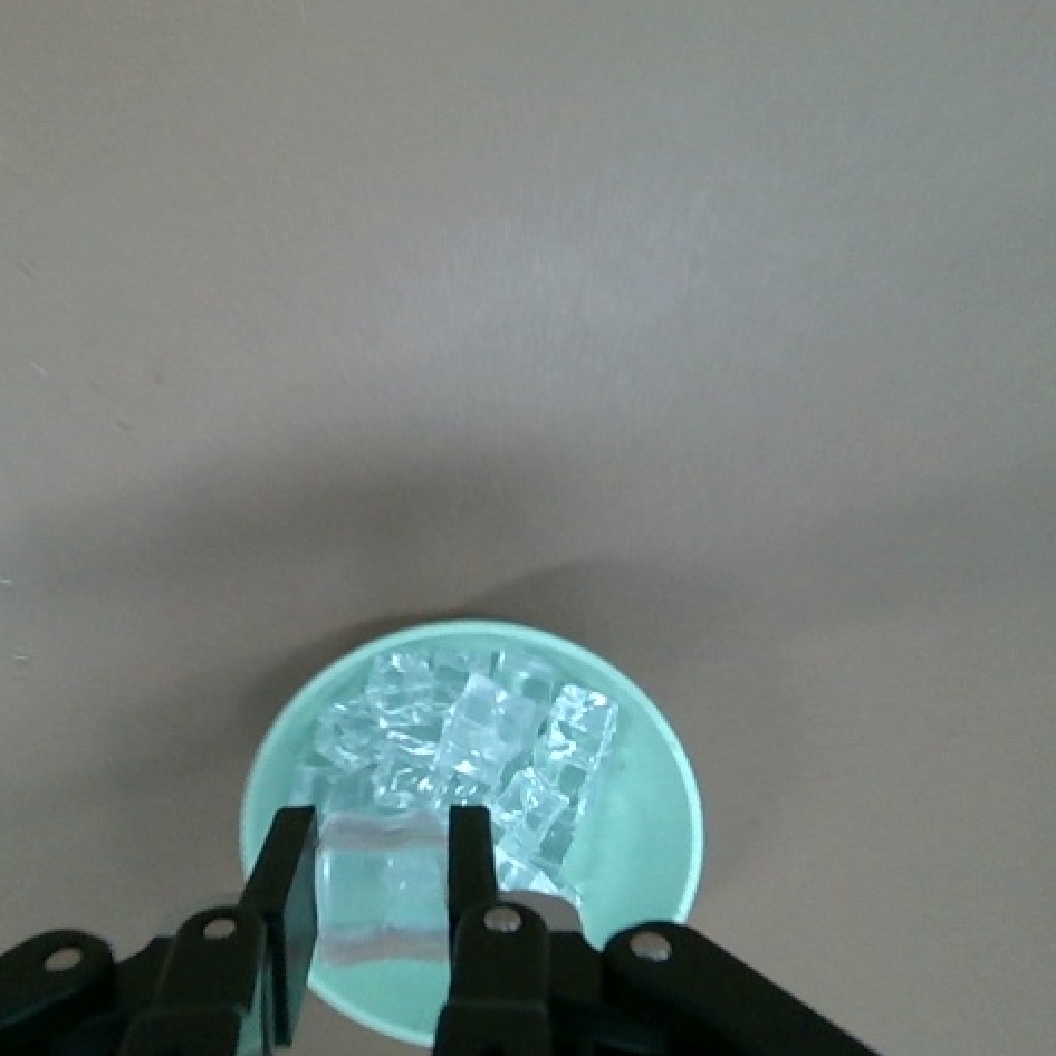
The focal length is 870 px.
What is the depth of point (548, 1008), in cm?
9.5
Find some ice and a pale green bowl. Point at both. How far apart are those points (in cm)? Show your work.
Ice: at (380, 882), depth ≈ 16.4 cm
Pale green bowl: at (635, 860), depth ≈ 26.7 cm
Offset across the image ≈ 8.0 cm
Depth offset = 26.7 − 16.4 = 10.3 cm
Total distance = √(offset across the image² + depth offset²) = √(8.0² + 10.3²) = 13.0 cm
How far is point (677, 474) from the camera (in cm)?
28.4
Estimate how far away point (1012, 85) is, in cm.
26.2
